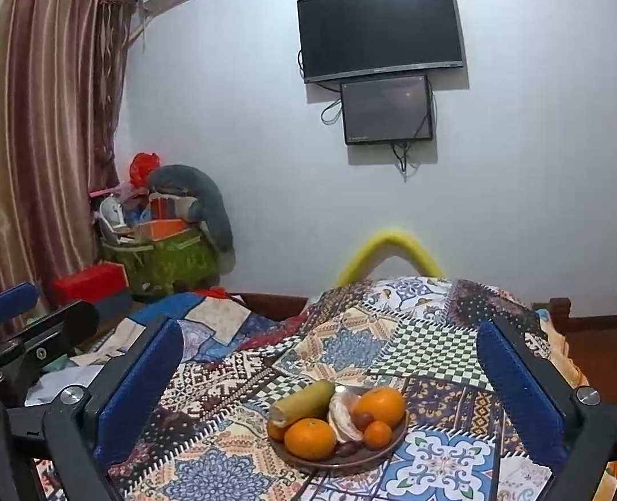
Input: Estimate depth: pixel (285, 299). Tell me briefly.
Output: From where the picture was taken, pixel (285, 299) is about 1.20 metres away.
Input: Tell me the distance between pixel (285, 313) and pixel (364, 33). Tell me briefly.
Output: The distance of pixel (285, 313) from pixel (364, 33) is about 1.21 metres.
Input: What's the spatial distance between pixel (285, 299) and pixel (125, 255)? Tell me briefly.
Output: The 3D distance between pixel (285, 299) and pixel (125, 255) comes to 1.06 metres.
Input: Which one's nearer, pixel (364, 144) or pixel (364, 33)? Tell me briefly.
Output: Comparing pixel (364, 144) and pixel (364, 33), the smaller distance from the camera belongs to pixel (364, 33).
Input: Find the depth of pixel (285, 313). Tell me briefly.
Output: Looking through the camera, pixel (285, 313) is about 1.19 metres away.
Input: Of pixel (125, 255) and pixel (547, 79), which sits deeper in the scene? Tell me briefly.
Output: In this photo, of pixel (125, 255) and pixel (547, 79), the more distant one is pixel (125, 255).
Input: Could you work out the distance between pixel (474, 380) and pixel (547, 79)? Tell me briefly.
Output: Pixel (474, 380) and pixel (547, 79) are 1.37 metres apart.
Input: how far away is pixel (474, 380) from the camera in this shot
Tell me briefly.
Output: Measured from the camera, pixel (474, 380) is 0.50 metres away.
